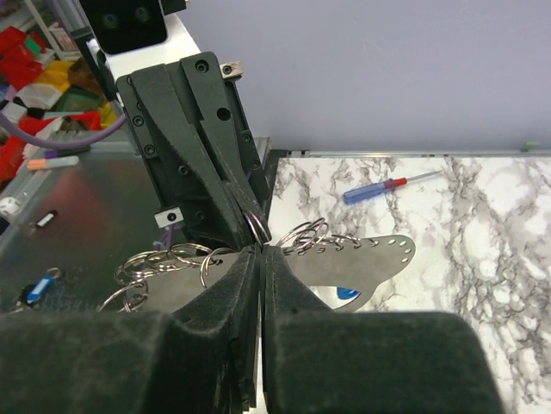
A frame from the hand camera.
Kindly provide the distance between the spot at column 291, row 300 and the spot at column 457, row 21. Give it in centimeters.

62.1

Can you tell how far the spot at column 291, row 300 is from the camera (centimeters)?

8.4

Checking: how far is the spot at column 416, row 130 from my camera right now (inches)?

27.5

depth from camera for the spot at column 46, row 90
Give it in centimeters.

196.1

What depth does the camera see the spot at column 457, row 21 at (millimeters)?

532

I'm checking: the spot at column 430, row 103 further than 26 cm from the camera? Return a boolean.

true

